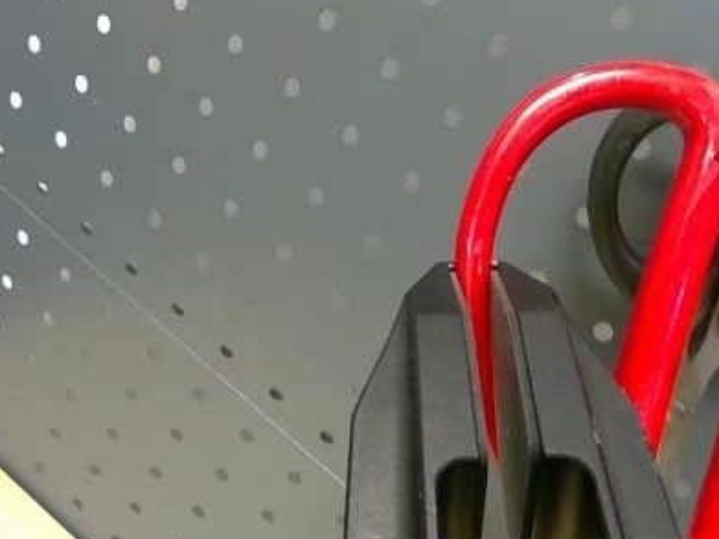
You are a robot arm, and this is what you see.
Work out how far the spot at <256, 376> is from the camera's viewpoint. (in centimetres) 25.1 cm.
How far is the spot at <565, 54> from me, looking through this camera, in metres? 0.177 m.
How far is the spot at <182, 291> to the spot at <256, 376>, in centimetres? 3.9 cm.
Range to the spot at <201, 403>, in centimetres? 26.7 cm.
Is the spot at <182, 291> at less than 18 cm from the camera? No.
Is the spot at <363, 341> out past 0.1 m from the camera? Yes.
